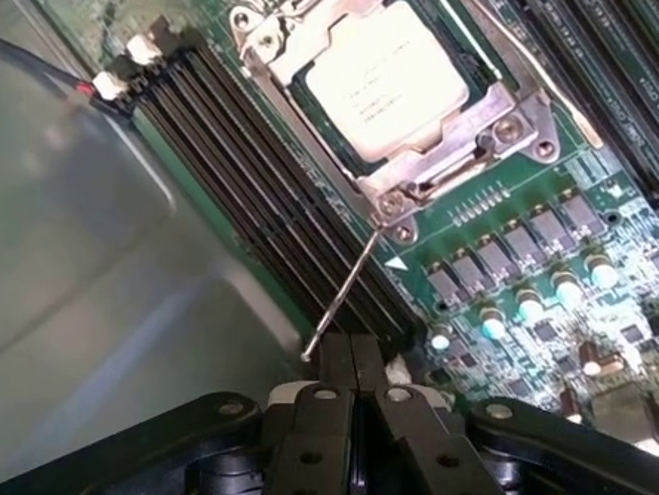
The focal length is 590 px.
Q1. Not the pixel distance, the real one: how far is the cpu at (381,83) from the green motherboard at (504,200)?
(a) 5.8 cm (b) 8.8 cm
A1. a

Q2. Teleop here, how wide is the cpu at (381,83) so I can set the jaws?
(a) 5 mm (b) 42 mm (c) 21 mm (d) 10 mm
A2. b

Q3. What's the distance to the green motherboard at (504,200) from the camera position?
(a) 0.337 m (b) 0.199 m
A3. b

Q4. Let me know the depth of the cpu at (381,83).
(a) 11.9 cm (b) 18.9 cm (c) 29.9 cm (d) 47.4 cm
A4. b

